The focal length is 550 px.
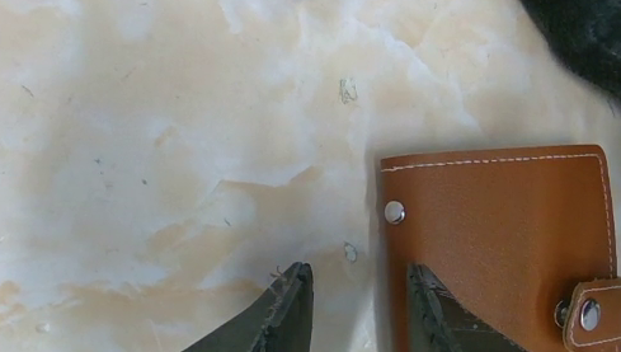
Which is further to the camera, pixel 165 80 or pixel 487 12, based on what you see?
pixel 487 12

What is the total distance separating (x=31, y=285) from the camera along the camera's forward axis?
0.133m

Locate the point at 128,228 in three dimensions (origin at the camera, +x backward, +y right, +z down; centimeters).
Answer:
(-14.0, -4.5, 1.3)

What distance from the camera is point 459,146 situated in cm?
17.3

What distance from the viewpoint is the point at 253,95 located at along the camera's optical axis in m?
0.153

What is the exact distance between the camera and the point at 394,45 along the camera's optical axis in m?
0.168

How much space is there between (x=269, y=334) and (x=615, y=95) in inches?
6.04

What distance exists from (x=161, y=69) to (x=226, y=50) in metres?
0.018

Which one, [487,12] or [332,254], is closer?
[332,254]

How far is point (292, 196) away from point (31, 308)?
69 mm

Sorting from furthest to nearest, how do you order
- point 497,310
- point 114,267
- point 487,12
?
point 487,12, point 497,310, point 114,267

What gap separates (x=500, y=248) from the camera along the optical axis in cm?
16.0

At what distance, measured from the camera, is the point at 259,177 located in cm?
15.2

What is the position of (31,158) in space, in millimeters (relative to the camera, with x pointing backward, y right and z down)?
(-135, -66, -4)

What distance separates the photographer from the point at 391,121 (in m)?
0.166

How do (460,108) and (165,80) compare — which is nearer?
(165,80)

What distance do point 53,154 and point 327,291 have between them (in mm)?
78

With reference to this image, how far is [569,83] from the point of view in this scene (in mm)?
189

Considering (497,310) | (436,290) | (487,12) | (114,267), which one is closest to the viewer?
(436,290)

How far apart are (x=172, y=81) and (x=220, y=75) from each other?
13 millimetres

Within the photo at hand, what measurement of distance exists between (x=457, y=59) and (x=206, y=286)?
10.4 cm

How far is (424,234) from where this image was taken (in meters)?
0.154

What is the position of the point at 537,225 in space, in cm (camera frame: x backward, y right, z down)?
(-16.3, 7.0, 1.5)
